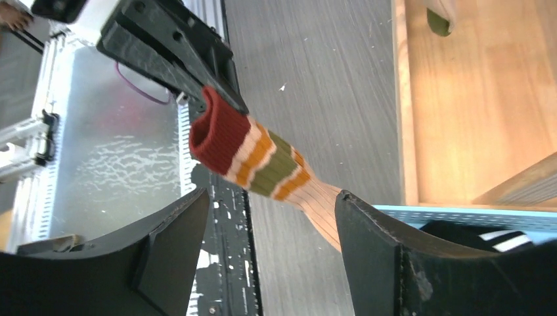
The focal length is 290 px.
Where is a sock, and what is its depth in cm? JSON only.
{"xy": [234, 146], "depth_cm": 21.5}
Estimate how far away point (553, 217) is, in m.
0.309
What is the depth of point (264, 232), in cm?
48.5
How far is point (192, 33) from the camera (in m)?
0.242
